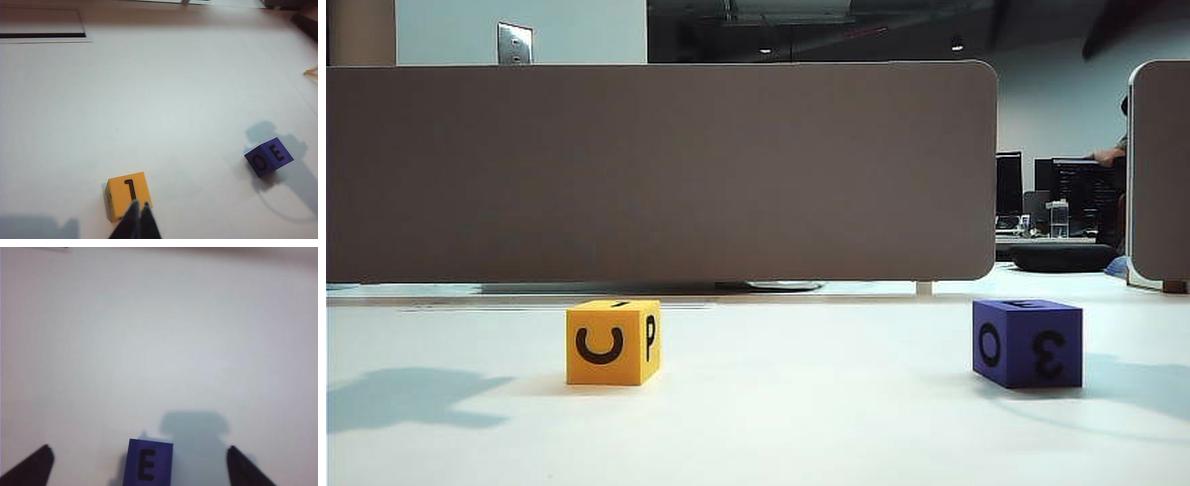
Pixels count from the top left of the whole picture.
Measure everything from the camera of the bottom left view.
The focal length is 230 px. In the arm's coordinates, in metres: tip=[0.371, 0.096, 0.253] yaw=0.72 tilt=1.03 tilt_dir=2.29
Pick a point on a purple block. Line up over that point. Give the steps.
Purple block: pixel (148, 464)
Spot straight below the gripper: (153, 472)
Error right in the image ≈ -0.005 m
Error up in the image ≈ 0.007 m
Image right, in the arm's axes = (cos(yaw), sin(yaw)) = (cos(0.72), sin(0.72)) = (0.752, 0.659)
Image up, in the arm's axes = (-sin(yaw), cos(yaw)) = (-0.659, 0.752)
Move = error right × image right + error up × image up = -0.005 × (0.752, 0.659) + 0.007 × (-0.659, 0.752) = (-0.008, 0.002) m
Goal = tip + move = (0.371, 0.096) + (-0.008, 0.002) = (0.363, 0.098) m
Distance to move = √((-0.008)² + 0.002²) = 0.008 m
Lined up before the move (within 0.02 m)? 0.008 < 0.02, so yes
